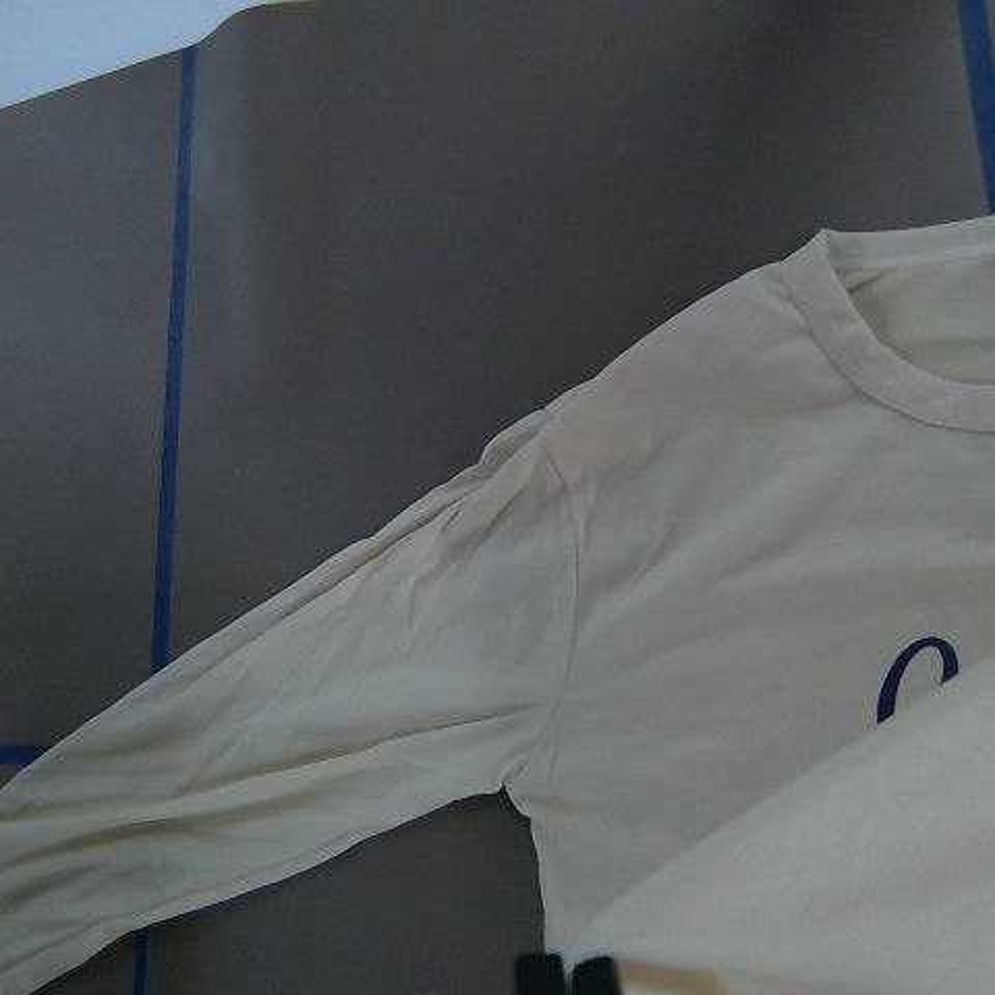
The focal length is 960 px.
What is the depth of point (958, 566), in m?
0.346
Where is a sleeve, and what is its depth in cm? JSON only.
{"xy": [386, 693], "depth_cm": 42.8}
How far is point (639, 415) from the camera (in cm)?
39.8
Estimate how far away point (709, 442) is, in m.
0.391
